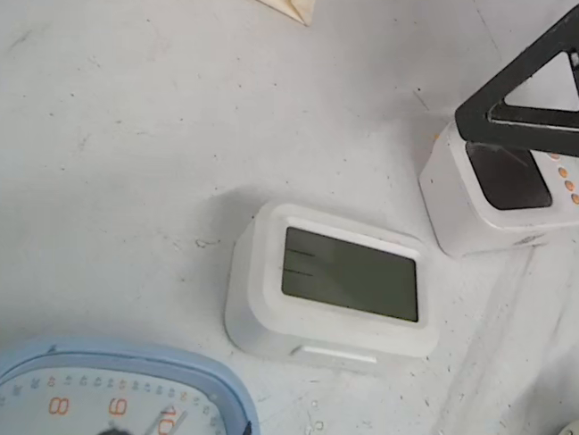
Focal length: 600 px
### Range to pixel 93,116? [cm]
Pixel 93,116 sits about 27.2 cm away.

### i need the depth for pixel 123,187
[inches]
Pixel 123,187 sits about 10.5 in away.

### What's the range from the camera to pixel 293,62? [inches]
I'd estimate 13.0 in.

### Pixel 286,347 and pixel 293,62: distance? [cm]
Best guess: 14.9 cm.

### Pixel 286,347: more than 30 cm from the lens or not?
No

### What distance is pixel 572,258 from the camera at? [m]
Depth: 0.370 m.

